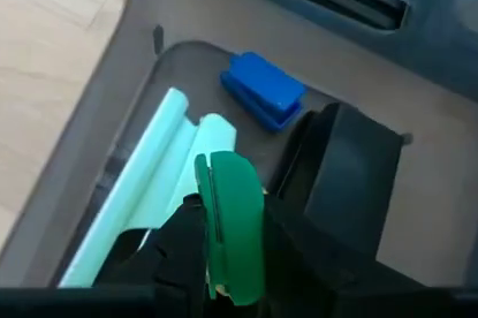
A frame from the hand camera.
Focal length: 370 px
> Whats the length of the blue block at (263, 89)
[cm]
3.8 cm.
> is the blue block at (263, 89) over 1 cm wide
Yes.
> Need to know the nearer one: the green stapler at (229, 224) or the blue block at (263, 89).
The green stapler.
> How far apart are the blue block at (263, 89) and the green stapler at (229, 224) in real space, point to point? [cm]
8.9 cm.
